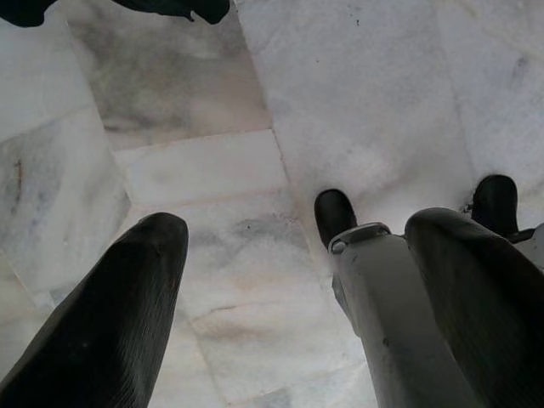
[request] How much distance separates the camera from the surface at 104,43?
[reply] Roughly 631 millimeters.
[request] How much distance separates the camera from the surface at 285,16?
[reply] Roughly 595 millimeters.
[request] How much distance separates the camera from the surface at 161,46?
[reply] Roughly 618 millimeters.
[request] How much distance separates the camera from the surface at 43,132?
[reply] Roughly 665 millimeters.
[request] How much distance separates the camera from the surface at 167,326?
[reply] Roughly 82 millimeters.
